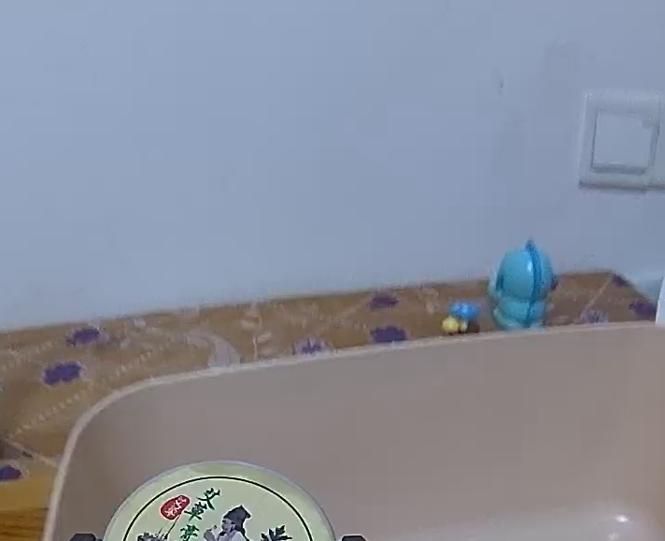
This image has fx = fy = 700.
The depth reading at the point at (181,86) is fifty-one centimetres.
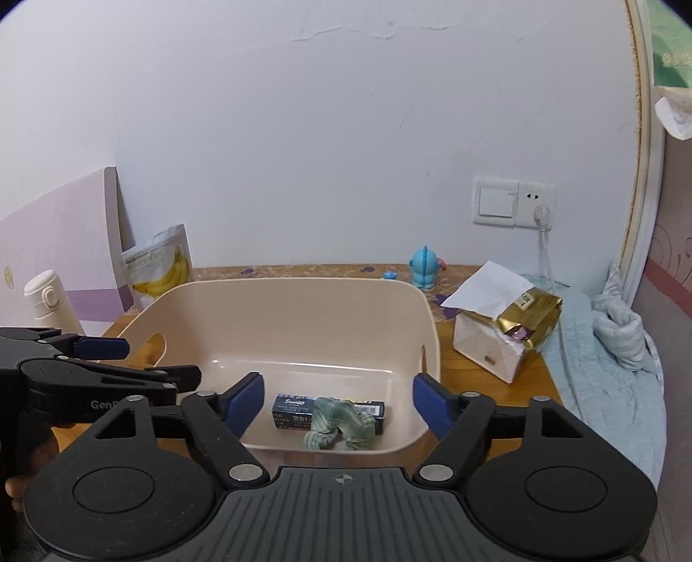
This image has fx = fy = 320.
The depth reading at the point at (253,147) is fifty-four centimetres.
